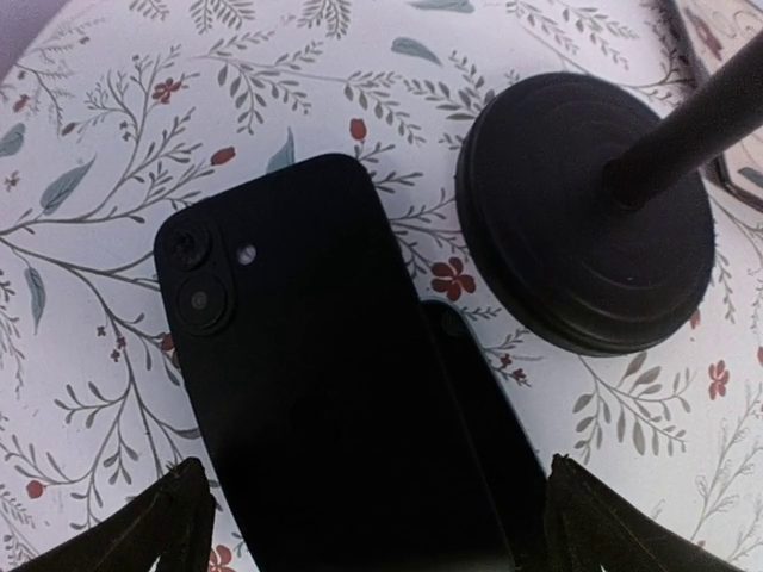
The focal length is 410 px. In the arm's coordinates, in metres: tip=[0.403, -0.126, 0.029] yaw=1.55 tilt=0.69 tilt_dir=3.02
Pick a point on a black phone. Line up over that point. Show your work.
Black phone: at (335, 434)
Going straight down, the gripper lands at: (377, 480)
Offset right in the picture ≈ -0.011 m
Offset up in the picture ≈ 0.013 m
Picture right, in the arm's axes = (cos(yaw), sin(yaw)) = (cos(1.55), sin(1.55)) = (0.021, 1.000)
Picture up, in the arm's axes = (-sin(yaw), cos(yaw)) = (-1.000, 0.021)
Move = offset right × picture right + offset up × picture up = -0.011 × (0.021, 1.000) + 0.013 × (-1.000, 0.021) = (-0.013, -0.011) m
Goal = tip + move = (0.403, -0.126) + (-0.013, -0.011) = (0.390, -0.137) m
Length of the move = √((-0.013)² + (-0.011)²) = 0.017 m
Lined up already (within 0.02 m)? 0.017 < 0.02, so yes
